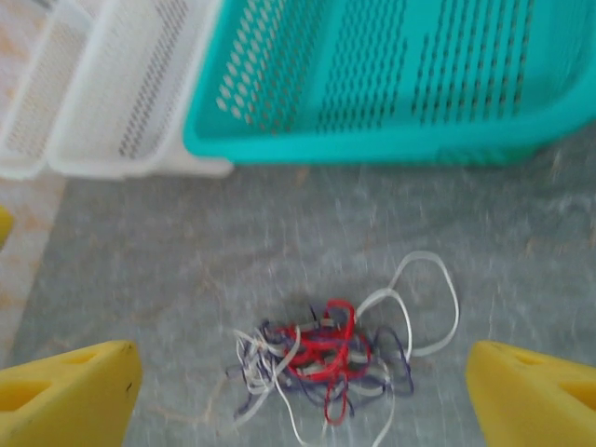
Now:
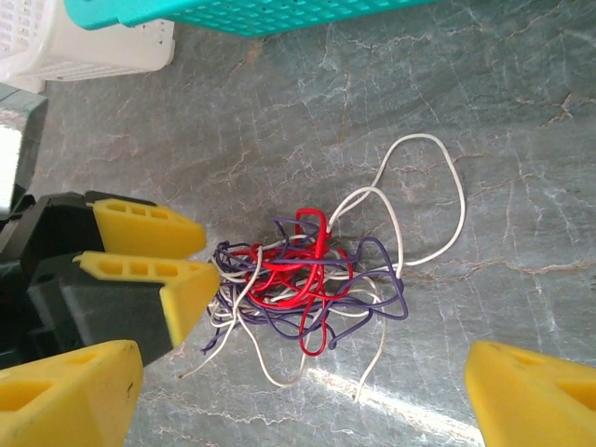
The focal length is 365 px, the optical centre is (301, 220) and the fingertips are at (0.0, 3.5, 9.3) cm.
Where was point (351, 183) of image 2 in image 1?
[372, 284]
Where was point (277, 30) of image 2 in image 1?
[323, 163]
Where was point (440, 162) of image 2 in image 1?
[440, 277]
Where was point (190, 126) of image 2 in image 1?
[242, 222]
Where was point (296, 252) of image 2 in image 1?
[326, 335]
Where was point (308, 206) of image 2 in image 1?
[337, 298]
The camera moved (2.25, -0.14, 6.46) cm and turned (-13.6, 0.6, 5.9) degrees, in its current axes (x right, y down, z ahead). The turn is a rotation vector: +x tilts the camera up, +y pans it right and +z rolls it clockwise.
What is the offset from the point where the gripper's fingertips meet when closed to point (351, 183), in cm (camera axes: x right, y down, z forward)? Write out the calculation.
Match in image 1: (372, 284)
Lens distortion: small
With the camera's turn undone = (372, 284) rotated by (13.6, -0.6, -5.9) degrees = (369, 189)
Disparity in x = 369 − 351 = 18 px
Pixels from centre = 369 − 301 = 68 px
Depth = (focal length × move right − pixels from centre × move ahead) / disparity = (365 × 2.25 − 68 × 6.46) / 18 = (821.25 − 439.28) / 18 = 381.97 / 18 = 21.2 cm
Right of the camera = (x − centre x) × depth / focal length = (351 − 301) × 21.2 / 365 = 2.9 cm
Down from the camera = (y − centre y) × depth / focal length = (183 − 220) × 21.2 / 365 = -2.1 cm
From the fingertips = (right, down, depth) − fingertips = (2.9, -2.1, 21.2) − (0.0, 3.5, 9.3) = (2.9, -5.6, 11.9) cm
Would the fingertips close on that exact spot? no
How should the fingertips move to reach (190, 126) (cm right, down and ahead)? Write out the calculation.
Match in image 1: (242, 222)
Lens distortion: small
With the camera's turn undone = (242, 222) rotated by (13.6, -0.6, -5.9) degrees = (232, 140)
Disparity in x = 232 − 190 = 42 px
Pixels from centre = 232 − 301 = -69 px
Depth = (focal length × move right − pixels from centre × move ahead) / disparity = (365 × 2.25 − (-69) × 6.46) / 42 = (821.25 − (-445.74)) / 42 = 1266.99 / 42 = 30.2 cm
Right of the camera = (x − centre x) × depth / focal length = (190 − 301) × 30.2 / 365 = -9.2 cm
Down from the camera = (y − centre y) × depth / focal length = (126 − 220) × 30.2 / 365 = -7.8 cm
From the fingertips = (right, down, depth) − fingertips = (-9.2, -7.8, 30.2) − (0.0, 3.5, 9.3) = (-9.2, -11.3, 20.9) cm
Would the fingertips close on that exact spot? no
